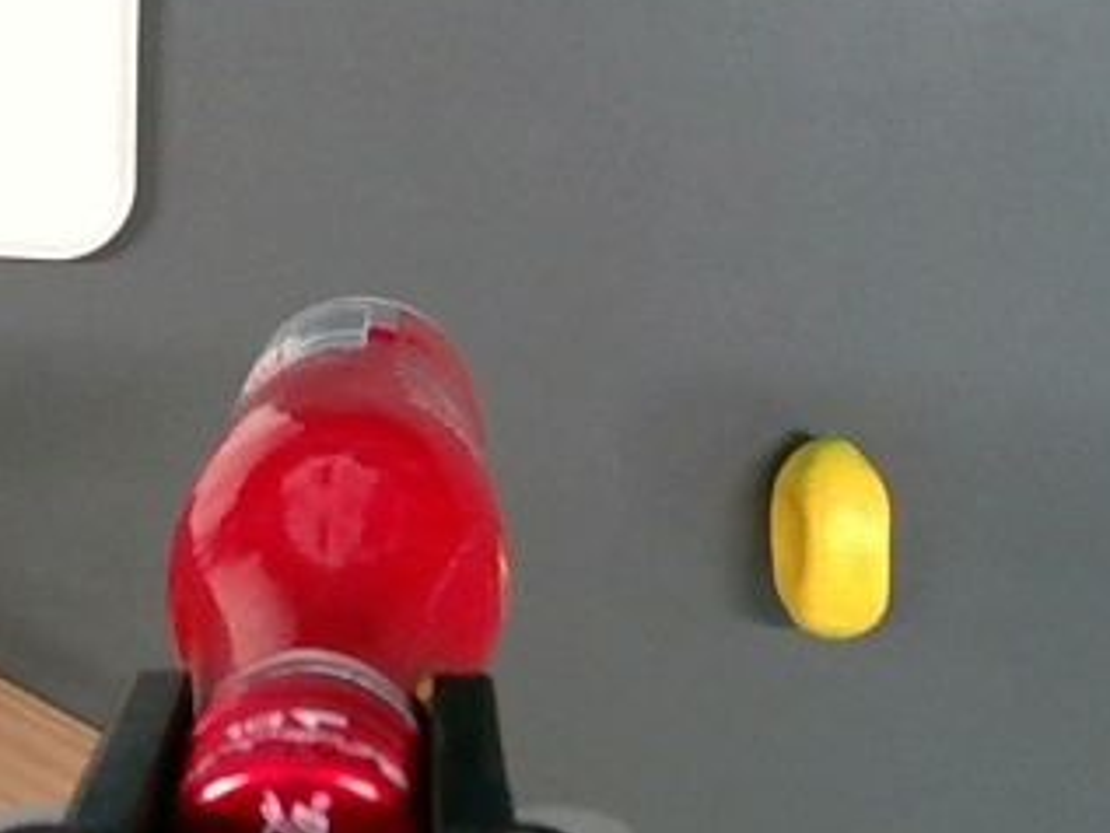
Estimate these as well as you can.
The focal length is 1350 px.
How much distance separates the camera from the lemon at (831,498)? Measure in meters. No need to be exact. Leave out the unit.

0.56

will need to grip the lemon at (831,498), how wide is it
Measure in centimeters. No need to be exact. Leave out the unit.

5

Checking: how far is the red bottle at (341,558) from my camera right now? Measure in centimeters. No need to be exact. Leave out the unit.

17

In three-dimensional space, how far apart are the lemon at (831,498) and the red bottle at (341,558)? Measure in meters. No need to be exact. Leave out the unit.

0.43

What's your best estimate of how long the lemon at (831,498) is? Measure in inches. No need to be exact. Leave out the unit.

3

